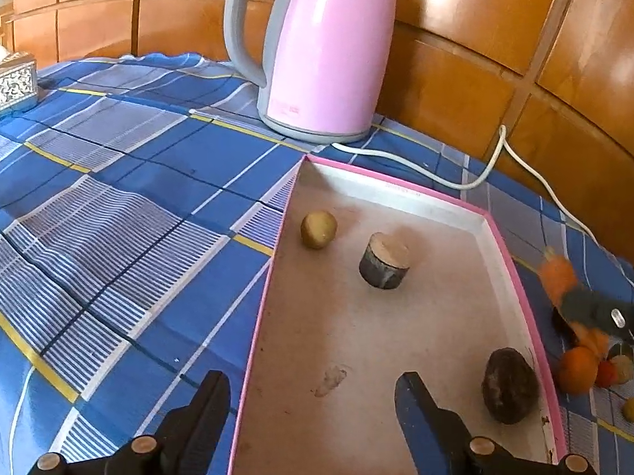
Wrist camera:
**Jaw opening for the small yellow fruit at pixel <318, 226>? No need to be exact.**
Roughly 25 mm.

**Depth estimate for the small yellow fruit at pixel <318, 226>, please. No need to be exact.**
231 mm.

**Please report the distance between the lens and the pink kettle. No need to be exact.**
276 mm, roughly.

